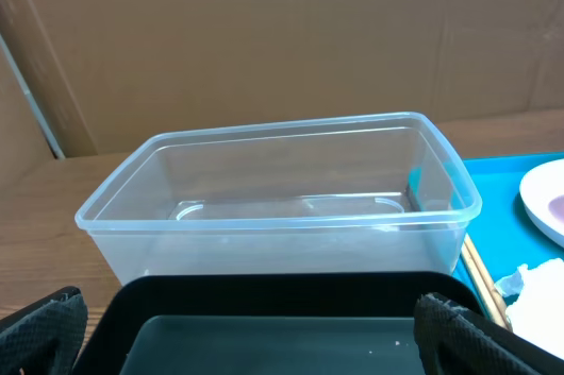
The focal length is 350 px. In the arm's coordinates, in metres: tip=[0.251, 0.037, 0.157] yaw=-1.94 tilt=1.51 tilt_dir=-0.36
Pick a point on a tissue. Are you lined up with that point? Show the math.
Tissue: pixel (550, 312)
Spot straight below the gripper: below the picture
Offset right in the picture ≈ 0.174 m
Offset up in the picture ≈ 0.085 m
Picture right, in the arm's axes = (cos(yaw), sin(yaw)) = (cos(-1.94), sin(-1.94)) = (-0.361, -0.933)
Picture up, in the arm's axes = (-sin(yaw), cos(yaw)) = (0.933, -0.361)
Move = offset right × picture right + offset up × picture up = 0.174 × (-0.361, -0.933) + 0.085 × (0.933, -0.361) = (0.016, -0.193) m
New position = tip + move = (0.251, 0.037) + (0.016, -0.193) = (0.267, -0.156) m
Length of the move = √(0.016² + (-0.193)²) = 0.194 m
Lined up (within 0.02 m)? 0.194 ≥ 0.02, so no
